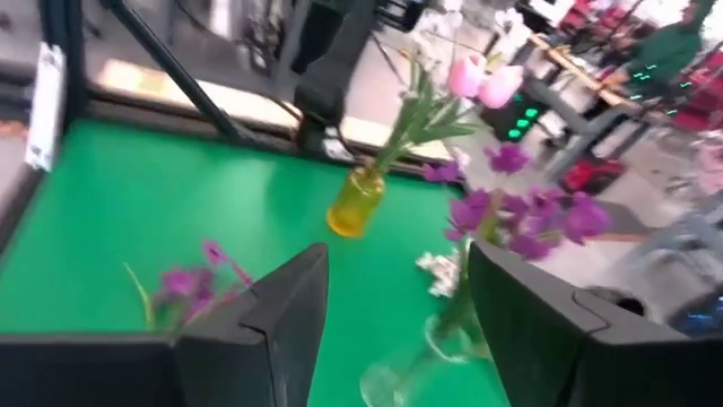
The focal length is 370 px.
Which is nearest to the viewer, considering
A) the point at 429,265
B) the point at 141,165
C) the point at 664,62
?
the point at 141,165

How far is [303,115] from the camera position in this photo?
2.135 feet

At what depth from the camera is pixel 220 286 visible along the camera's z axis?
0.41 m

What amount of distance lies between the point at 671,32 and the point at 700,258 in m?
1.82

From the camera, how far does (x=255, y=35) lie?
2.37m

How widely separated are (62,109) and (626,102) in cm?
351.5

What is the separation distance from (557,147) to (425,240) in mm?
3569

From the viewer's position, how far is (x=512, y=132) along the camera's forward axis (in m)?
3.43

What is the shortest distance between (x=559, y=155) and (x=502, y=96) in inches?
143.23

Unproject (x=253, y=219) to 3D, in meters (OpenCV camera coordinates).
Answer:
(-0.155, 0.028, 0.539)

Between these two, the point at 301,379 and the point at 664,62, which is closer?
the point at 301,379

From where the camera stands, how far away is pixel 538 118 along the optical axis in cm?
332.0

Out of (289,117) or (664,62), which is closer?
(289,117)

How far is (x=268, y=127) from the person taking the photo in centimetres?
68.6

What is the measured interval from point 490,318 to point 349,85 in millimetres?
551

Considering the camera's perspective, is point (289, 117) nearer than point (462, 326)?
No

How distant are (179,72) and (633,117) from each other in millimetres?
3570

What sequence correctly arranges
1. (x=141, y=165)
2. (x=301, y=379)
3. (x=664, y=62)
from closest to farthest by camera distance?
1. (x=301, y=379)
2. (x=141, y=165)
3. (x=664, y=62)

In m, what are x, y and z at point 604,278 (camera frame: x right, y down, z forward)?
(1.660, 0.528, 2.456)

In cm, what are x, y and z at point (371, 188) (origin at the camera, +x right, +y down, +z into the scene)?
(1.7, -1.8, 54.0)

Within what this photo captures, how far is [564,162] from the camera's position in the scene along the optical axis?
3.21 meters

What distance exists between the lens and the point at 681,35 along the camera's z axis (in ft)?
9.62

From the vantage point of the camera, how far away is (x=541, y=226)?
0.28m
